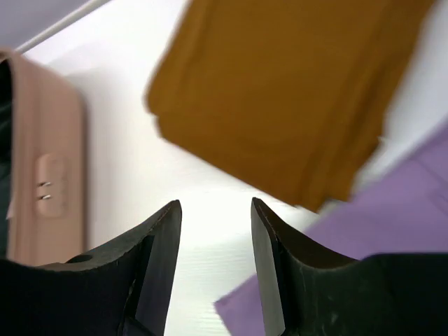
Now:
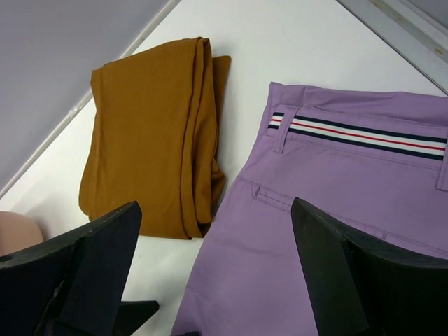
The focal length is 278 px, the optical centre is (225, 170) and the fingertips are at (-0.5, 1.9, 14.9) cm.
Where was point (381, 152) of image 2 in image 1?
out of view
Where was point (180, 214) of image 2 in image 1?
[303, 175]
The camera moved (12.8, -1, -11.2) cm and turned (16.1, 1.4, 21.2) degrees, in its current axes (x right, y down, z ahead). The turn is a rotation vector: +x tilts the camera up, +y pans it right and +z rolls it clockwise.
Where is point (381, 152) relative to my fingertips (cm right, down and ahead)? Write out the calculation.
Same point in image 1: out of view, so can't triangulate
Estimated depth ≈ 26.3 cm
Right of the camera ≈ 15.0 cm
Down from the camera ≈ -1.7 cm
Offset = (right, down, depth) - fingertips = (15.0, -1.7, 26.3) - (-0.5, 1.9, 14.9) = (15.5, -3.6, 11.4) cm
Is that point where the fingertips would close? no
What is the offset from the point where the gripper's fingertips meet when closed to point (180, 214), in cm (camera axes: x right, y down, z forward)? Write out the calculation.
Same point in image 1: (303, 175)
Lens distortion: small
With the camera's turn undone = (303, 175) rotated by (-16.1, -1.4, -21.2) degrees = (309, 225)
Parallax in x = 309 - 180 = 129 px
Pixels from centre = 309 - 225 = 84 px
Depth = (focal length × move right - pixels from centre × move ahead) / parallax = (278 × 12.8 - 84 × (-11.2)) / 129 = (3558.4 - (-940.8)) / 129 = 4499.2 / 129 = 34.9 cm
Right of the camera = (x - centre x) × depth / focal length = (180 - 225) × 34.9 / 278 = -5.6 cm
Down from the camera = (y - centre y) × depth / focal length = (214 - 170) × 34.9 / 278 = 5.5 cm
Offset = (right, down, depth) - fingertips = (-5.6, 5.5, 34.9) - (-0.5, 1.9, 14.9) = (-5.1, 3.6, 20.0) cm
Is that point where the fingertips would close? no
